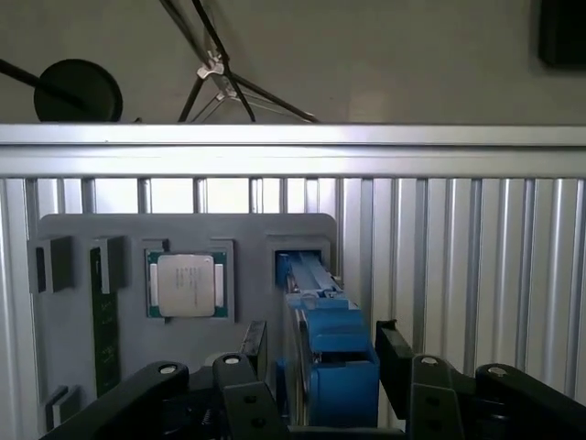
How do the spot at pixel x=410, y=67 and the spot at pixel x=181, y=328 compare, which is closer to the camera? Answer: The spot at pixel x=181, y=328
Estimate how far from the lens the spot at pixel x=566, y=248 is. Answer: 27.0 centimeters
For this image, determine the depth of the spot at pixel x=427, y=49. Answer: 106.5 centimeters
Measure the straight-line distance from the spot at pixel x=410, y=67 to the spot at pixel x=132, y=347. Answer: 108.5 centimeters
